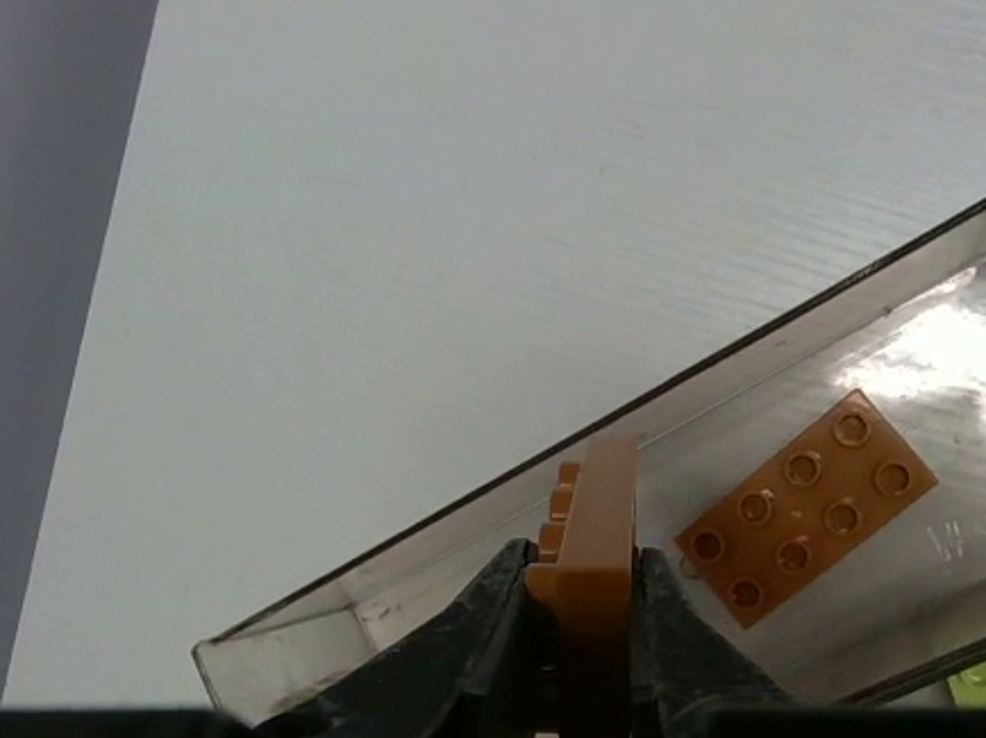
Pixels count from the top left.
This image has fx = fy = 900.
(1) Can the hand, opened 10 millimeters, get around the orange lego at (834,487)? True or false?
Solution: false
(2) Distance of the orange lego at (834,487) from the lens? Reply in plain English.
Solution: The depth is 229 millimeters.
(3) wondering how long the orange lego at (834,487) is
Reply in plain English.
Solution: I'd put the orange lego at (834,487) at 62 millimeters.
